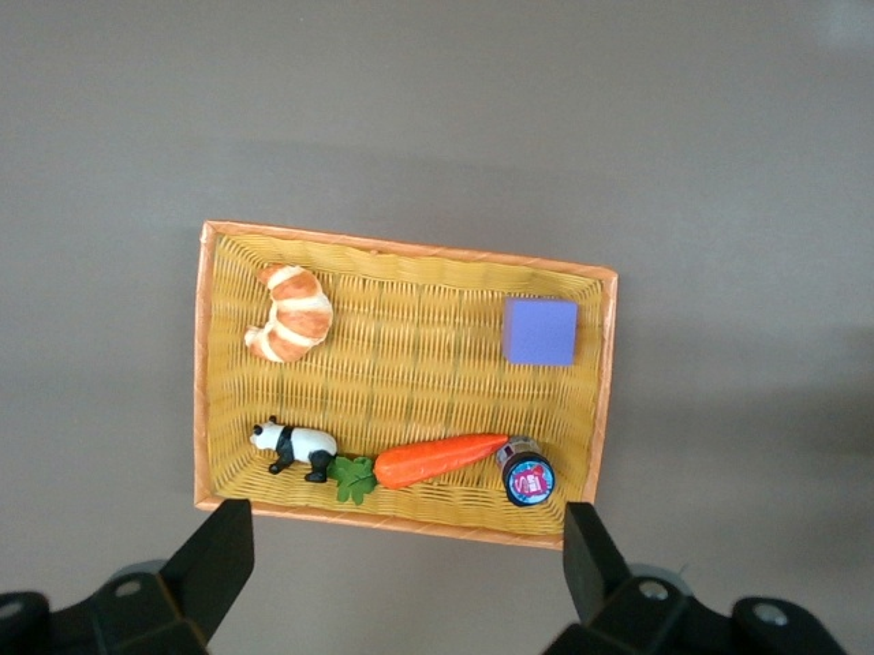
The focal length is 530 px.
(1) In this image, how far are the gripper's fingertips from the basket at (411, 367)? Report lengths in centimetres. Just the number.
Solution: 40.2
